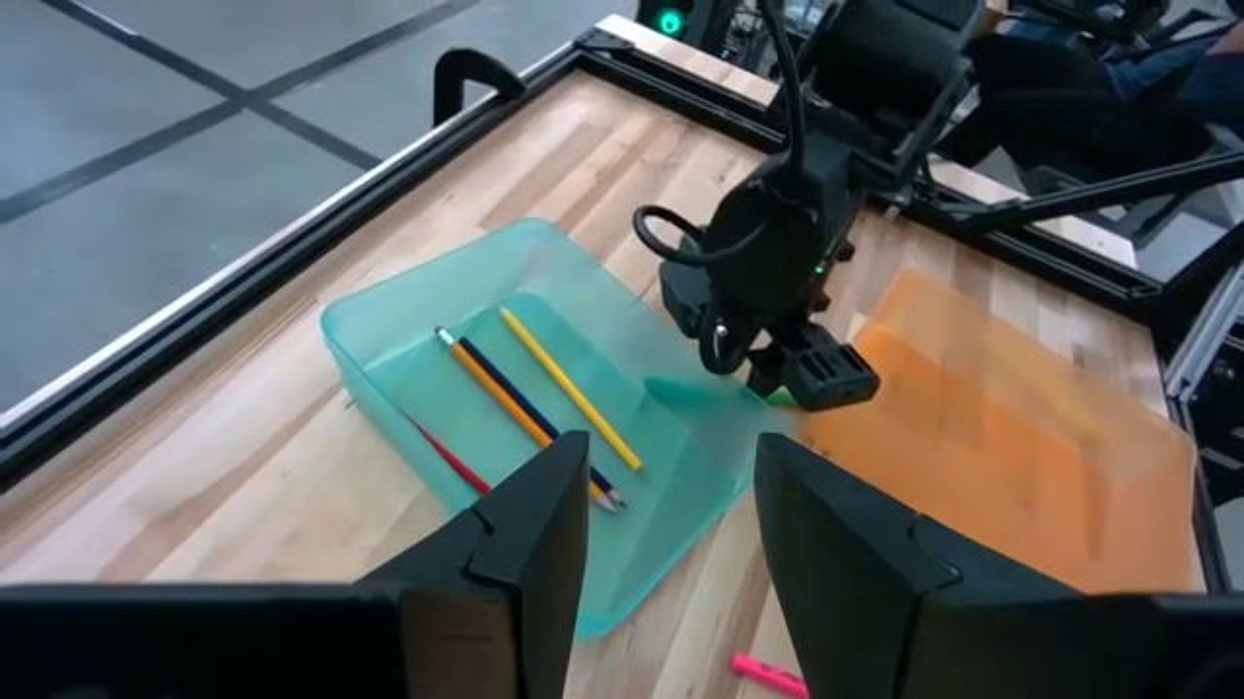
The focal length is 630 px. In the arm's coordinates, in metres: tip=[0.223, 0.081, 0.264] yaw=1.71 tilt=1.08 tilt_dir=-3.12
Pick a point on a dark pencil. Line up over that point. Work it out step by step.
Dark pencil: at (469, 346)
Going straight down, the gripper lands: below the image
Error right in the image ≈ -0.073 m
Error up in the image ≈ 0.254 m
Image right, in the arm's axes = (cos(yaw), sin(yaw)) = (cos(1.71), sin(1.71)) = (-0.139, 0.990)
Image up, in the arm's axes = (-sin(yaw), cos(yaw)) = (-0.990, -0.139)
Move = error right × image right + error up × image up = -0.073 × (-0.139, 0.990) + 0.254 × (-0.990, -0.139) = (-0.241, -0.108) m
Goal = tip + move = (0.223, 0.081) + (-0.241, -0.108) = (-0.018, -0.027) m
Distance to move = √((-0.241)² + (-0.108)²) = 0.264 m
Already lined up (within 0.02 m)? 0.264 ≥ 0.02, so no
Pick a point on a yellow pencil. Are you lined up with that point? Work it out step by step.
Yellow pencil: at (529, 340)
Going straight down, the gripper lands: below the image
Error right in the image ≈ -0.029 m
Error up in the image ≈ 0.270 m
Image right, in the arm's axes = (cos(yaw), sin(yaw)) = (cos(1.71), sin(1.71)) = (-0.139, 0.990)
Image up, in the arm's axes = (-sin(yaw), cos(yaw)) = (-0.990, -0.139)
Move = error right × image right + error up × image up = -0.029 × (-0.139, 0.990) + 0.270 × (-0.990, -0.139) = (-0.263, -0.066) m
Goal = tip + move = (0.223, 0.081) + (-0.263, -0.066) = (-0.040, 0.015) m
Distance to move = √((-0.263)² + (-0.066)²) = 0.271 m
Lined up (within 0.02 m)? 0.271 ≥ 0.02, so no
